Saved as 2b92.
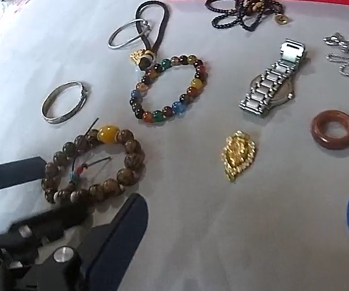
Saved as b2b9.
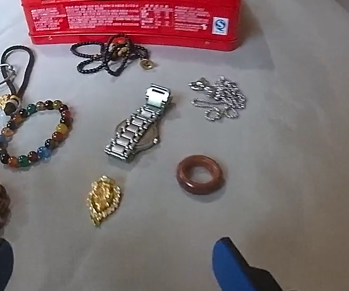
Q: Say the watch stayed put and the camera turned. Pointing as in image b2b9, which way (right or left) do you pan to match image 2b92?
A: left
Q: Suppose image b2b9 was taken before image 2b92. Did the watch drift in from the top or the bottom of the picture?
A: the bottom
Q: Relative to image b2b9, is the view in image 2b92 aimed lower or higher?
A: lower
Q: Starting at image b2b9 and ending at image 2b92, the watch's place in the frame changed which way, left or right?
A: right
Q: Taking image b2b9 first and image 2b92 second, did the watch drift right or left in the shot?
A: right
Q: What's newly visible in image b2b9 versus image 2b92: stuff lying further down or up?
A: up
